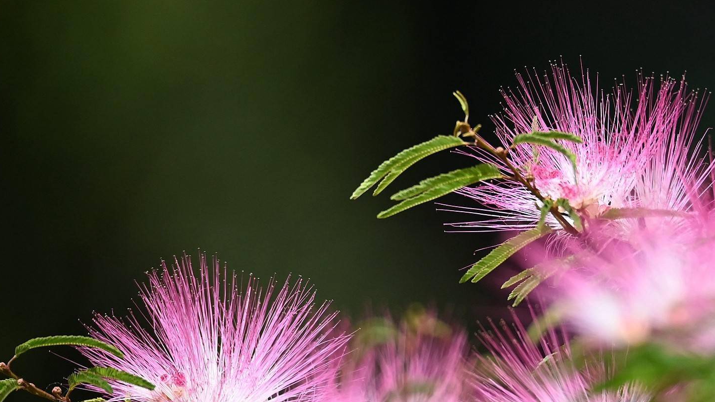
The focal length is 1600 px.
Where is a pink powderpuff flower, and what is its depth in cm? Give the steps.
Position in the image: (219, 353)
Edges: (86, 355), (343, 347)
Apparent size = sqrt((343 - 86)^2 + (355 - 347)^2) = 257 px
Real size ≈ 4.7 cm
Distance = focal length * real size / apparent size = 1600 * 4.7 / 257 = 29.3 cm
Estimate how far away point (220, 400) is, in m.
0.29
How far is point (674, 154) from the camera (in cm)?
29.4
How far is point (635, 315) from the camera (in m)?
0.21
